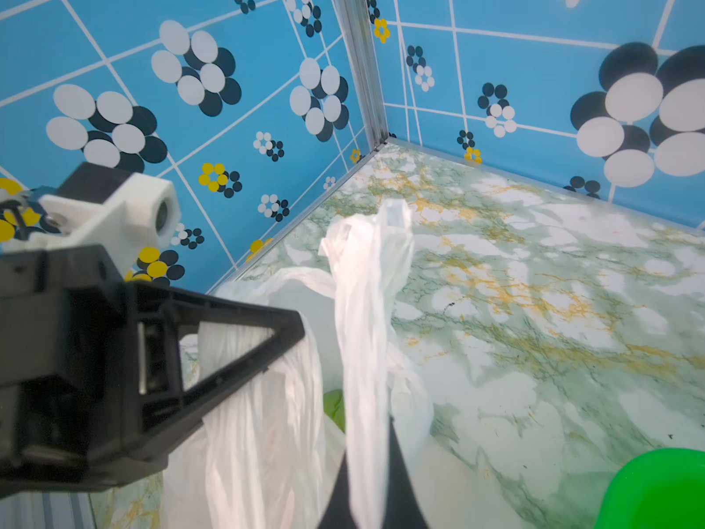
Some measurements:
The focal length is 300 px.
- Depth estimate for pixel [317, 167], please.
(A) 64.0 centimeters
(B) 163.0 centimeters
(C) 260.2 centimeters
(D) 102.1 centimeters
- (A)
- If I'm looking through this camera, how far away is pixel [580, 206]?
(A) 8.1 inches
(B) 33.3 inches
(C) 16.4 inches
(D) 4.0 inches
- (C)
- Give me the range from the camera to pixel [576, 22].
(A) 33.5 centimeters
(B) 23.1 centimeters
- (A)
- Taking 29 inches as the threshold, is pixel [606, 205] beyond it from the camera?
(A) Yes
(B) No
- (B)
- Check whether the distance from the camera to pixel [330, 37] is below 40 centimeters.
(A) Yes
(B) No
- (B)
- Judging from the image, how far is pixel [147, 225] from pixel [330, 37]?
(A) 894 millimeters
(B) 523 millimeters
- (B)
